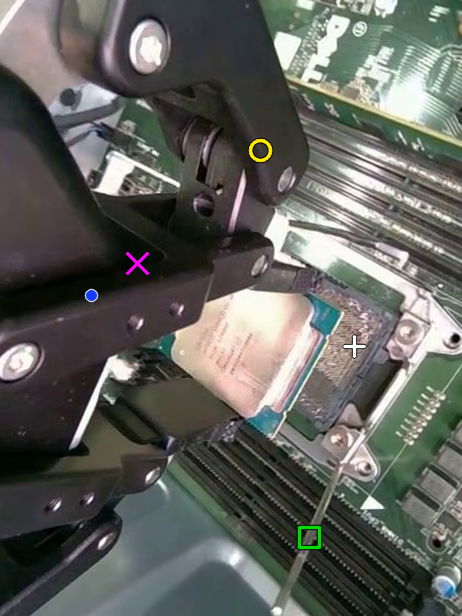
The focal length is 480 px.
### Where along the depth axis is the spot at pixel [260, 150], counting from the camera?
9 cm

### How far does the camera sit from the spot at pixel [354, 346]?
18 cm

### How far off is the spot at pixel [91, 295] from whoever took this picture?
7 cm

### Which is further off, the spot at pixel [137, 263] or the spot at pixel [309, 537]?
the spot at pixel [309, 537]

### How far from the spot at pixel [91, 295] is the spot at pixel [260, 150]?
5 cm

